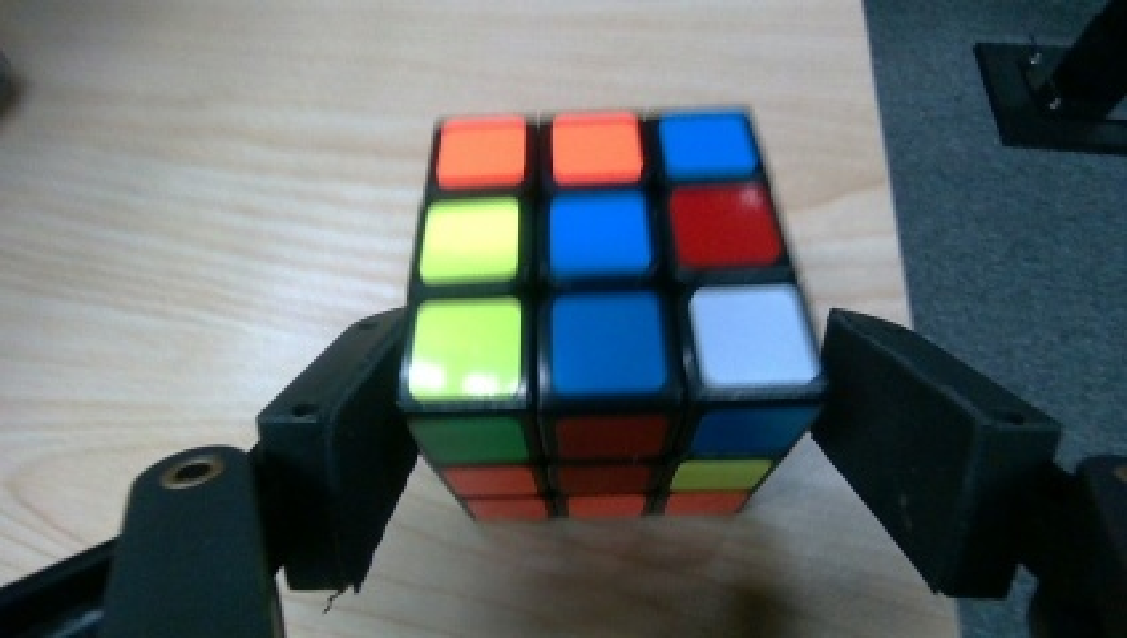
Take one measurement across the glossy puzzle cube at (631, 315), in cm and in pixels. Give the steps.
Real size ≈ 4.7 cm
Edge pixels: (410, 315), (806, 315)
Apparent size = 806 - 410 = 396 px
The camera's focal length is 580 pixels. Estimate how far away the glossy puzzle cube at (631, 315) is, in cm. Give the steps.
Depth = focal length * real size / apparent size = 580 * 4.7 / 396 = 6.9 cm
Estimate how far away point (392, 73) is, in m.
0.21
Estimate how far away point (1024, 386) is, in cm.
78.5
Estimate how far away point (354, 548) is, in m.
0.07
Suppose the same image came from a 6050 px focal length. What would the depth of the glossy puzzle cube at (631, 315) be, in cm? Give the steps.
Depth = focal length * real size / apparent size = 6050 * 4.7 / 396 = 71.8 cm
